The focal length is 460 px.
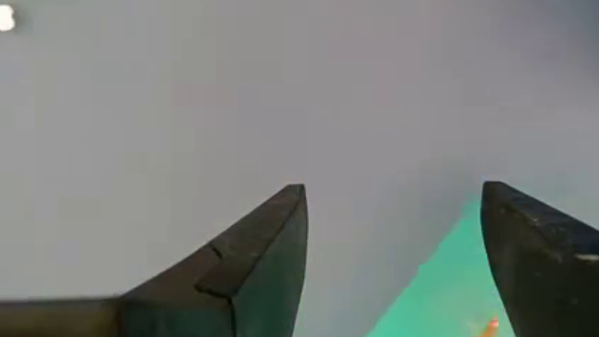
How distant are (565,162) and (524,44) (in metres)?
0.060

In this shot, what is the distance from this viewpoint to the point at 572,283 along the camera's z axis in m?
0.066

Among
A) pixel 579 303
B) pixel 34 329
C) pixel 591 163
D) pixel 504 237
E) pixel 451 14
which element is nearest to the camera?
pixel 34 329

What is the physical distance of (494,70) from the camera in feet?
0.617

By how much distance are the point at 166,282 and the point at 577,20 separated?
7.66 inches

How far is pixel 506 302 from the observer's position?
3.58 inches

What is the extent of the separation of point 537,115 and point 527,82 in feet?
0.053

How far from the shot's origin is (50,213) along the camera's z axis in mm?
212

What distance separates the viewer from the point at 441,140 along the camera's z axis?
199mm

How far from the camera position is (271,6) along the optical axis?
0.596ft

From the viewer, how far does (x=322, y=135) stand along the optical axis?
199 millimetres

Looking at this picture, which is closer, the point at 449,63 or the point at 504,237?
the point at 504,237

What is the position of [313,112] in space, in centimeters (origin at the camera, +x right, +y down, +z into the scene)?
(0.7, -2.4, 19.6)

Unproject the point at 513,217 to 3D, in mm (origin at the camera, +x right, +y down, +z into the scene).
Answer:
(41, 9, 84)

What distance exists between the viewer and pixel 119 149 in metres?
0.202

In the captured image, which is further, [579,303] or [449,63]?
[449,63]

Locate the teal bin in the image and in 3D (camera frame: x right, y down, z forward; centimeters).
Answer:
(443, 306), at (7.2, 6.9, 22.7)

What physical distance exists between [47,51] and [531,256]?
19.0cm
